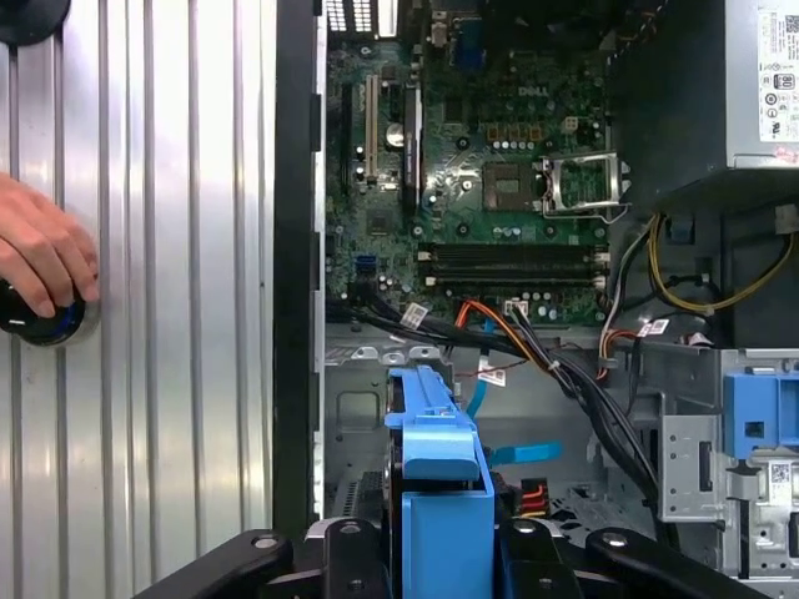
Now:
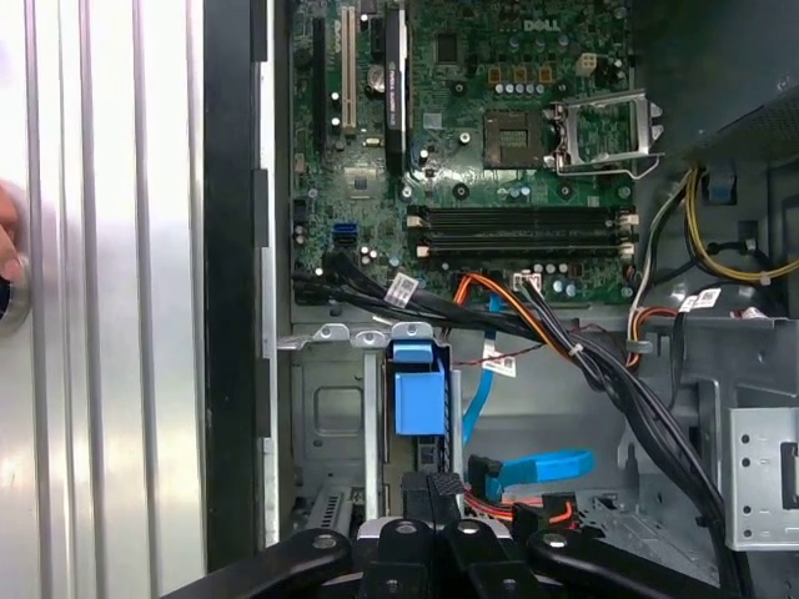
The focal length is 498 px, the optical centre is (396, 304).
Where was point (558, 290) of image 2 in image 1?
[542, 314]
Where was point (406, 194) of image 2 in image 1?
[417, 231]
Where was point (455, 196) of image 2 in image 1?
[457, 233]
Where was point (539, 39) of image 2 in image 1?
[531, 103]
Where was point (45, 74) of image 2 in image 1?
[115, 123]
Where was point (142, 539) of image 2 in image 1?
[190, 516]
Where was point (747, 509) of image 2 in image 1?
[673, 491]
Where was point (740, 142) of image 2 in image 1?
[690, 200]
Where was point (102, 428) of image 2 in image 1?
[158, 422]
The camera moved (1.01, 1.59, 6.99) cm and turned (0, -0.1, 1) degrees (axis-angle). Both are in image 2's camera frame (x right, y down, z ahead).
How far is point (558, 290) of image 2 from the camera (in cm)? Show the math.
Match in image 1: (542, 314)
Lens distortion: small
Corrected for the turn = (542, 314) rotated by (0, 0.1, -1) degrees = (543, 311)
Disparity in y = 311 − 290 = 21 px
Pixels from centre = 311 − 304 = 7 px
Depth = (focal length × move down − pixels from centre × move ahead) ÷ disparity = (498 × 1.59 − 7 × 6.99) ÷ 21 = (791.82 − 48.93) ÷ 21 = 742.89 ÷ 21 = 35.4 cm
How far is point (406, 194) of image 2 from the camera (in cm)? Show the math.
Match in image 1: (417, 231)
Lens distortion: small
Corrected for the turn = (417, 231) rotated by (0, 0.1, -1) degrees = (417, 231)
Disparity in y = 231 − 194 = 37 px
Pixels from centre = 231 − 304 = -73 px
Depth = (focal length × move down − pixels from centre × move ahead) ÷ disparity = (498 × 1.59 − (-73) × 6.99) ÷ 37 = (791.82 − (-510.27)) ÷ 37 = 1302.09 ÷ 37 = 35.2 cm
